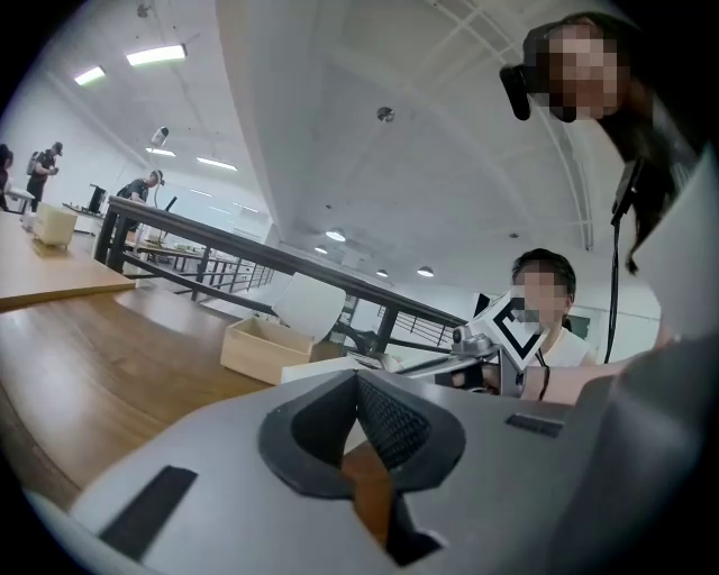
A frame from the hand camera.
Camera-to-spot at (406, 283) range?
6.99 m.
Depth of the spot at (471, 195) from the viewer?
2.61 m.
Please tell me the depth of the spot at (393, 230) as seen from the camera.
4.61 m.
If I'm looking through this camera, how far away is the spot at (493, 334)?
0.14 m.
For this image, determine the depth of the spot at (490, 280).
4.93 m.
